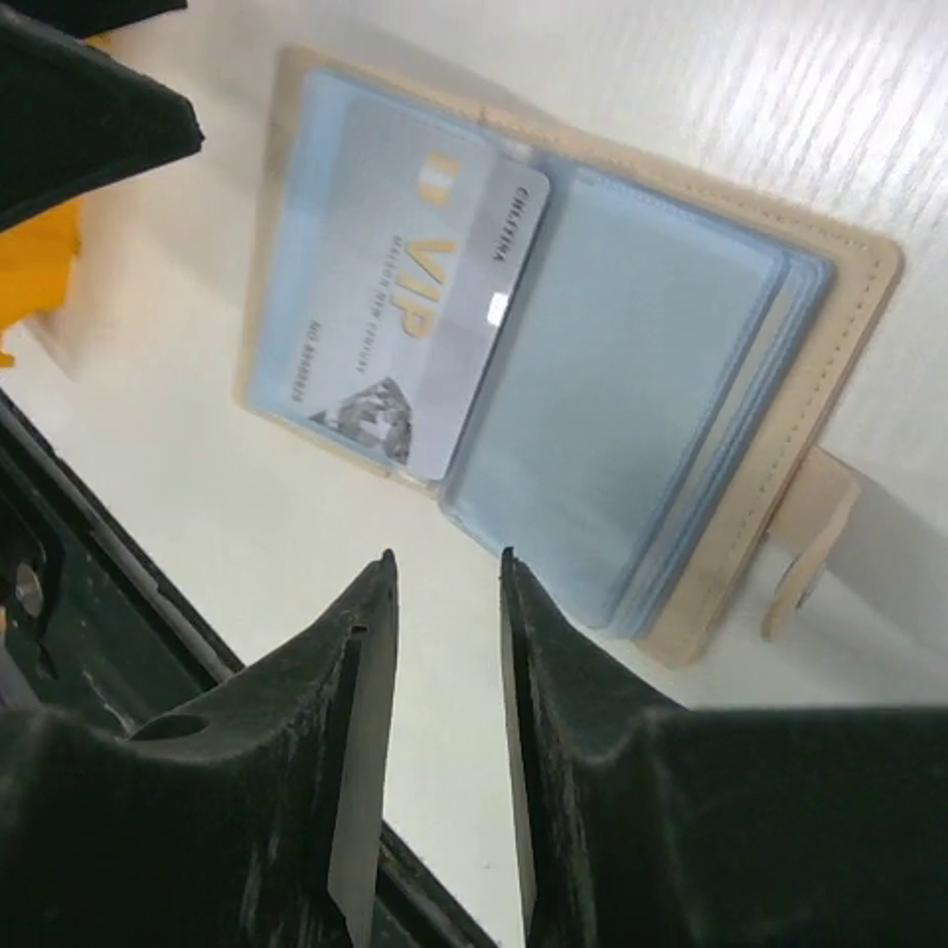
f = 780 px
how far ahead along the gripper direction is the silvery-white credit card near 415,297 -> 10.1 cm
Which way is the silvery-white credit card near 415,297, left or right of the gripper jaws? -> left
